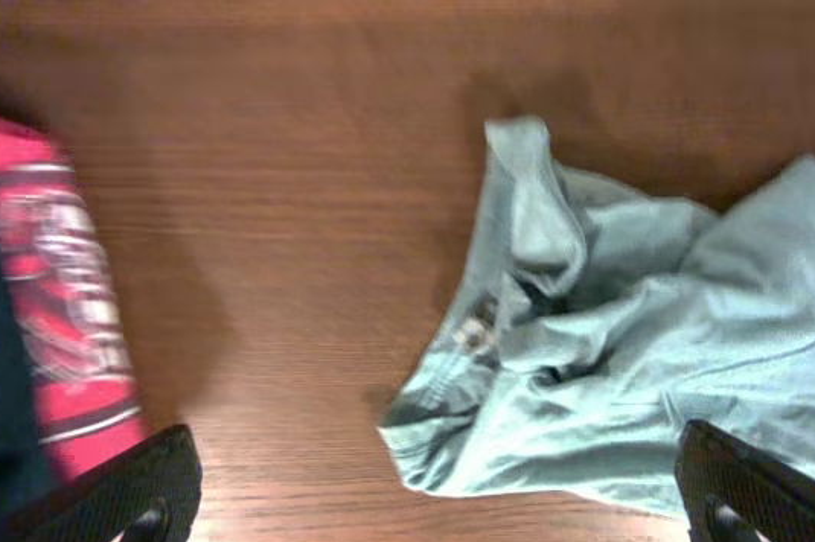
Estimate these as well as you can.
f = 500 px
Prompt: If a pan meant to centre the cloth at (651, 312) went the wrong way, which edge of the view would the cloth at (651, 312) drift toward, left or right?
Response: right

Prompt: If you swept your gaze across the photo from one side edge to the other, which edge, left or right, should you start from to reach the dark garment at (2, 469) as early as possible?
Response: left

